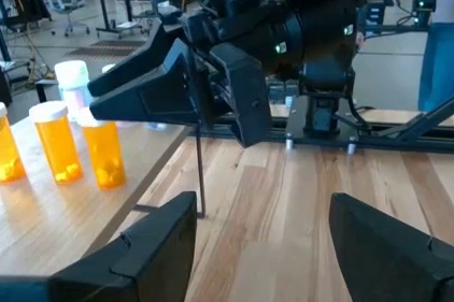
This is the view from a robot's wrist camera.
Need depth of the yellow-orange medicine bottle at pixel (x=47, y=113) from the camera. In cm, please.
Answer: 25.9 cm.
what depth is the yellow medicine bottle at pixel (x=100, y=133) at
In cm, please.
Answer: 25.6 cm.
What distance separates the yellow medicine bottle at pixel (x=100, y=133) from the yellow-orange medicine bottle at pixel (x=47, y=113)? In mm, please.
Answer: 44 mm.
